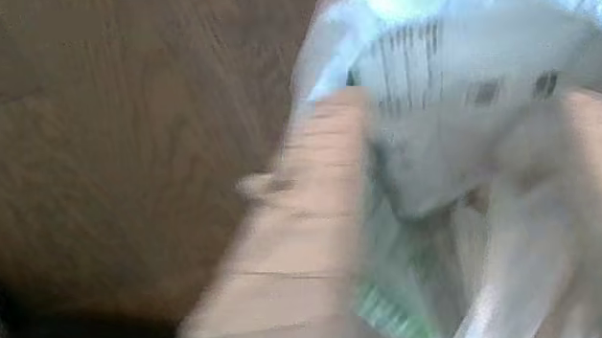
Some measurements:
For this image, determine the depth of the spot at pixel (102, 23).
about 576 mm
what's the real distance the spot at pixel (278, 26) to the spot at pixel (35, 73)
about 228 mm
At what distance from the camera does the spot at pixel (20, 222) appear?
about 683 mm
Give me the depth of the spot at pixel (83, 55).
about 591 mm
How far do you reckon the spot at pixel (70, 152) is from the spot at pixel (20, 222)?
about 104 mm
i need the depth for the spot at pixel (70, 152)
about 637 mm
